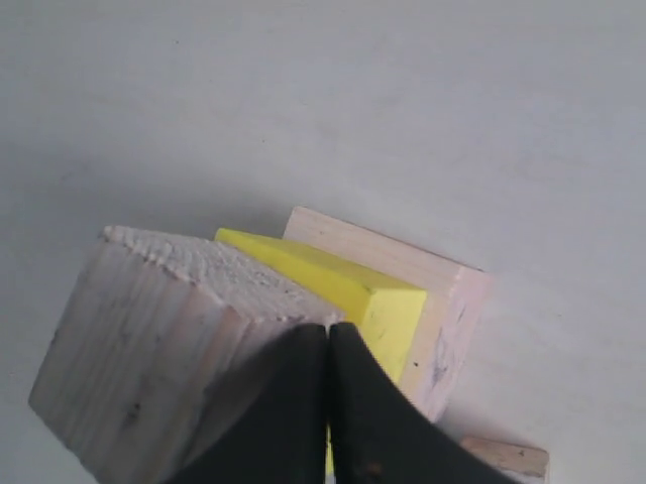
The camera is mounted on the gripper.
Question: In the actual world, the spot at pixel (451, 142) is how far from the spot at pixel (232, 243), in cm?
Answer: 16.1

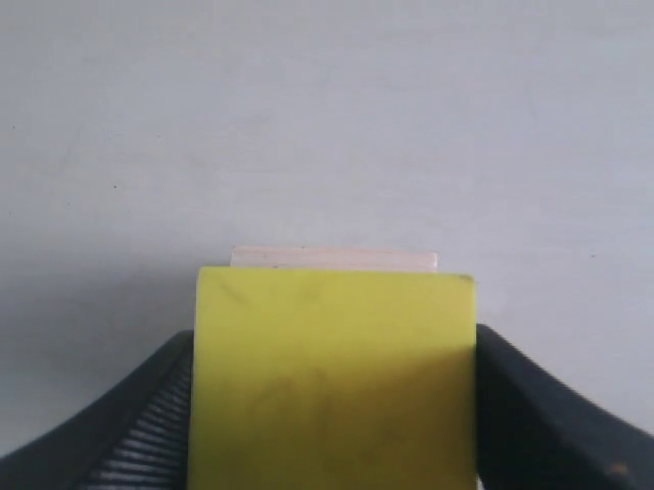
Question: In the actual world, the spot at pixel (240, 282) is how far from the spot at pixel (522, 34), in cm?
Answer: 25.4

